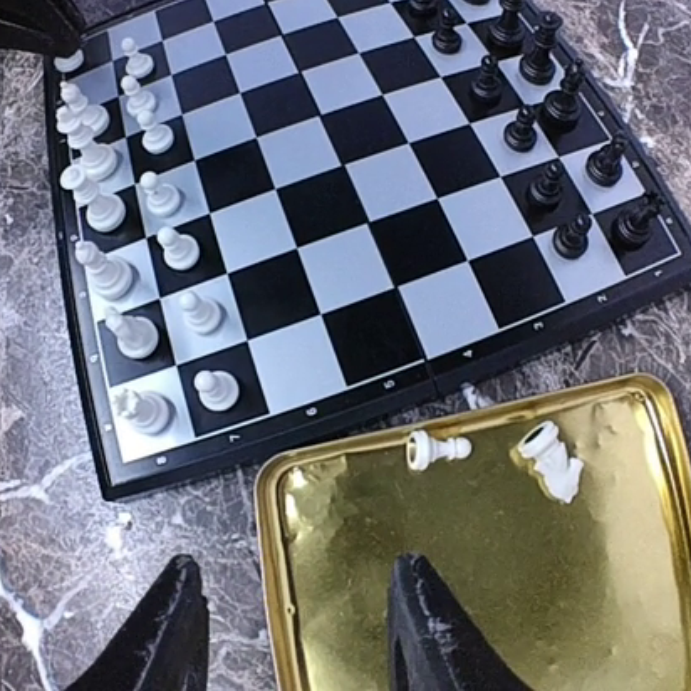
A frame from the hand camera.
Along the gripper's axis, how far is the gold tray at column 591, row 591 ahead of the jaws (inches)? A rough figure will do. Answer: 2 in
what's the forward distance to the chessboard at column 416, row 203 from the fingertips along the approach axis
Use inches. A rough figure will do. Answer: 7 in
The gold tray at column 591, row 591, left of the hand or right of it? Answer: right
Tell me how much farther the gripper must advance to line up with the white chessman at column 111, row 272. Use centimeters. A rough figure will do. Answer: 16 cm
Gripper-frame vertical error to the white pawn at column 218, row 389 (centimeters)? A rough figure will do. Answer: down by 4 cm
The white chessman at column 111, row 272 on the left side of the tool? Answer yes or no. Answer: yes
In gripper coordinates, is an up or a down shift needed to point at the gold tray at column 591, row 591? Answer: down
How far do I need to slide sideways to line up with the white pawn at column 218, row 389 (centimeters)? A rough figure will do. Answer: left by 3 cm
